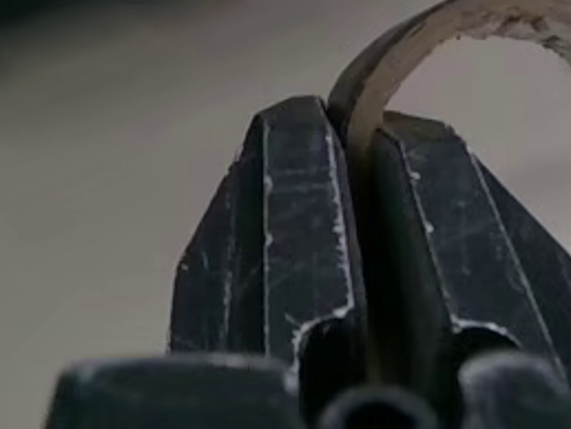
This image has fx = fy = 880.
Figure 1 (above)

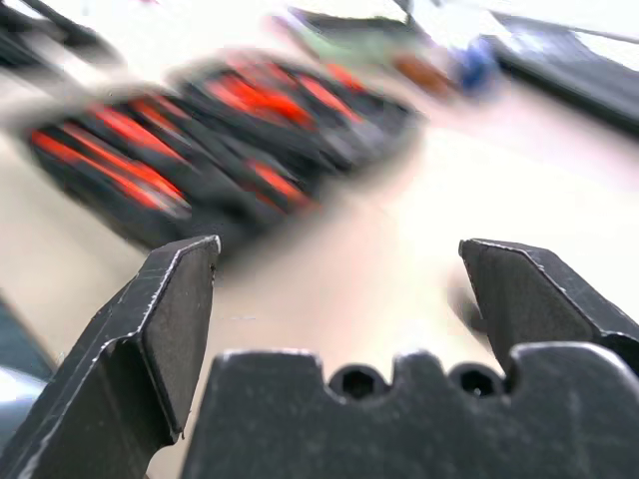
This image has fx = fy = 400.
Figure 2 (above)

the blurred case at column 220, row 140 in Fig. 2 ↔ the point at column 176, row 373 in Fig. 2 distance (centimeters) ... 29.2
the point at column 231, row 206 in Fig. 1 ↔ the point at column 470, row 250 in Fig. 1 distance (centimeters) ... 2.2
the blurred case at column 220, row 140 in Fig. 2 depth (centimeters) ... 33.6
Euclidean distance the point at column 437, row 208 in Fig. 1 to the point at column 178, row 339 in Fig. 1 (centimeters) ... 2.4
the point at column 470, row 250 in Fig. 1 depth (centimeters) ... 7.0
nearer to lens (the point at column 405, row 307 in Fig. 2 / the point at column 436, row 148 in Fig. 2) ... point at column 405, row 307 in Fig. 2
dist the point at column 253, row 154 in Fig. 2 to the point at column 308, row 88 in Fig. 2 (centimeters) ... 13.8
